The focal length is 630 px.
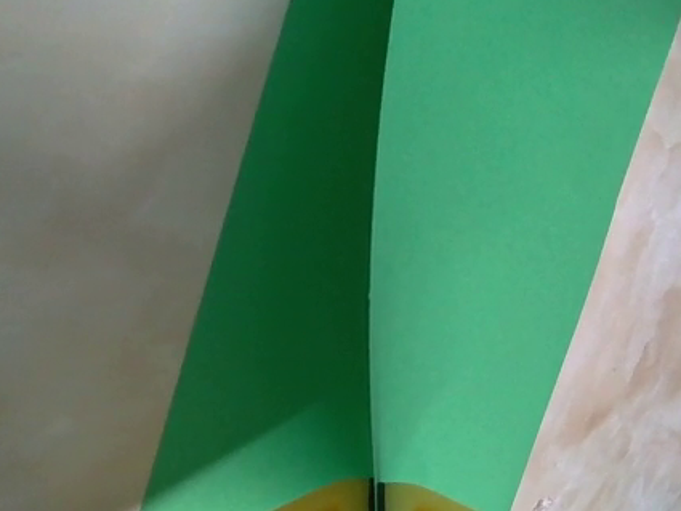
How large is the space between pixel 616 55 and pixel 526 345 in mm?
68

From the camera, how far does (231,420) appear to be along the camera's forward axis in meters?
0.100

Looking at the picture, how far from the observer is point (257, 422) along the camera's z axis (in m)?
0.103

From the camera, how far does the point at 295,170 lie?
0.094 m

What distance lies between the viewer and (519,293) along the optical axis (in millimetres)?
139

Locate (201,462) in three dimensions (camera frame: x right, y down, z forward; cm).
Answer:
(-2.2, 3.3, 9.9)

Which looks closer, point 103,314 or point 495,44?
point 103,314

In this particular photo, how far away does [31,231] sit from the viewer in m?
0.075

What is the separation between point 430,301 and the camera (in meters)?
0.121

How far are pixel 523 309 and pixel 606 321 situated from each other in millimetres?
45

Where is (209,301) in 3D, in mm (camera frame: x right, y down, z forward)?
(-19, 7, 92)

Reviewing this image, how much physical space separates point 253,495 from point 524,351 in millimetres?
74

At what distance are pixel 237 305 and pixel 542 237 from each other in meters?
0.075

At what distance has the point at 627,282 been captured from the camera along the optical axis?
173 millimetres

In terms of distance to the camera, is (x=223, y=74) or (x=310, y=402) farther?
(x=310, y=402)

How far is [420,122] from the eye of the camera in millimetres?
107

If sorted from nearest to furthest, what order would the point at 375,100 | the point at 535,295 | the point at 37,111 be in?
the point at 37,111, the point at 375,100, the point at 535,295

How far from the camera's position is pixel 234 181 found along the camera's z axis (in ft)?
0.292

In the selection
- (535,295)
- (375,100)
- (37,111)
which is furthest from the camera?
(535,295)

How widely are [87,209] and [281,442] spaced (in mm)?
52

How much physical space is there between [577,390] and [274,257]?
11.5cm

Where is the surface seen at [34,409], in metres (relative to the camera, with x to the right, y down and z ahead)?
(-0.039, 0.020, 0.081)

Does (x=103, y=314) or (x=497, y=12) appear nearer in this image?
(x=103, y=314)
